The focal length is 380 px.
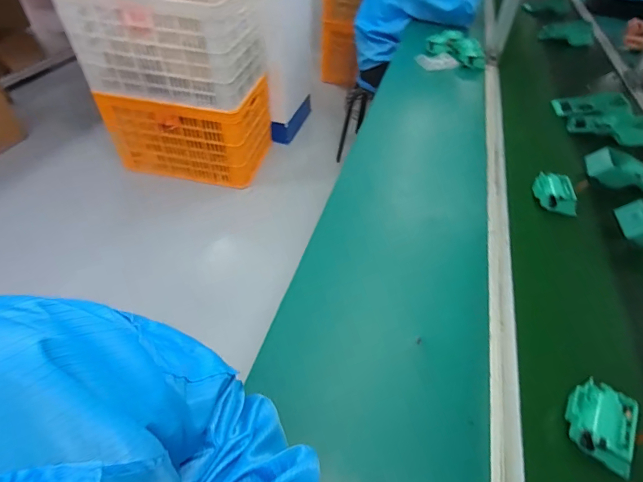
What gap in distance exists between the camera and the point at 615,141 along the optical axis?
2.955 feet

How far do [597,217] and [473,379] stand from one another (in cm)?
44.2

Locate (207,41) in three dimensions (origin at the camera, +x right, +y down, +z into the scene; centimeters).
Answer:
(-40.4, -70.9, 137.7)

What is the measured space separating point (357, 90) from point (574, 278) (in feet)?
4.617

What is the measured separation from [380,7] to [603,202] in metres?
1.203

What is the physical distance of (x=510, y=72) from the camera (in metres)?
1.498

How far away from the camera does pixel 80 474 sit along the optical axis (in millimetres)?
188

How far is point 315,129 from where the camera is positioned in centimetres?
216.8

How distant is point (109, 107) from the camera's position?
1.669 m

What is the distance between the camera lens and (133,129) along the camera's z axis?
1.727 m

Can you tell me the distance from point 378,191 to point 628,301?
45.3cm

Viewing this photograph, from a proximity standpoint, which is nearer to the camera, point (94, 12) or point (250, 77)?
point (94, 12)

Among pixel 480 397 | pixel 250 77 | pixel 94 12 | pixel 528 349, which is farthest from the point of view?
pixel 250 77

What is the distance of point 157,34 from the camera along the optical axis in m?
1.386

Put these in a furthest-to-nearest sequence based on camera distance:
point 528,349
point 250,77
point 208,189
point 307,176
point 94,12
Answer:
point 307,176
point 208,189
point 250,77
point 94,12
point 528,349

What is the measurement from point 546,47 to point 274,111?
50.31 inches

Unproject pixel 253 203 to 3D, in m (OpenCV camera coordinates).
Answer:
(-0.336, -0.186, 1.901)

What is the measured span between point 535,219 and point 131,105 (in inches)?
62.94

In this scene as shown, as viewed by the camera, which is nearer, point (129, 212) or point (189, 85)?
point (189, 85)

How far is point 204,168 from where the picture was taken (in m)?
1.775

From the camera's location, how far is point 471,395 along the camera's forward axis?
1.563 ft

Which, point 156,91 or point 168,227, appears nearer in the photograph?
point 156,91

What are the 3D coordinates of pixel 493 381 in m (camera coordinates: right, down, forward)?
(0.220, 0.179, 0.475)
